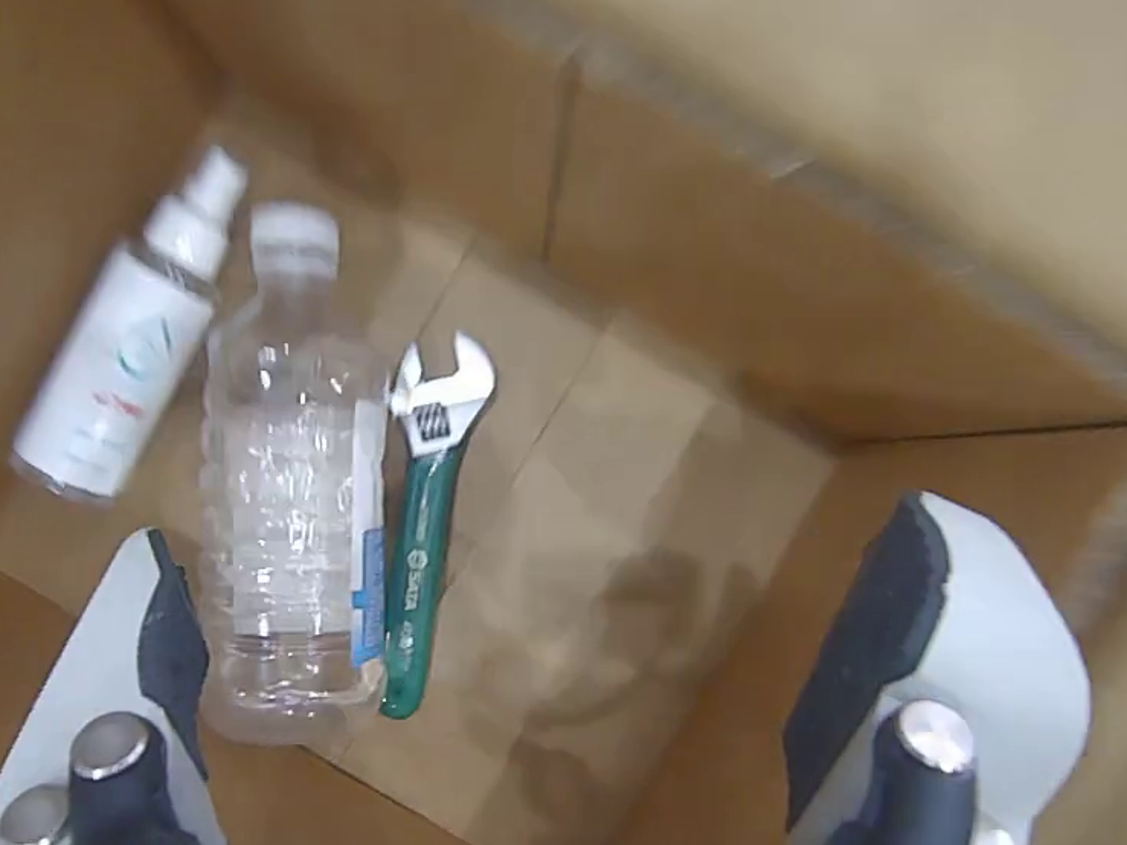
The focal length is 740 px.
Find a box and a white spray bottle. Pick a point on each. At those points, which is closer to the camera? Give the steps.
Box: pixel (845, 125), depth: about 12.4 cm
White spray bottle: pixel (141, 327), depth: about 25.6 cm
Comparison: 12.4 < 25.6
Closer to the camera: box
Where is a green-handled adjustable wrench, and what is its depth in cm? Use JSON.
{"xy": [438, 411], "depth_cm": 28.1}
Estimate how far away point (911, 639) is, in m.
0.08
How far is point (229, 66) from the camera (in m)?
0.26
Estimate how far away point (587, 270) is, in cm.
25.7
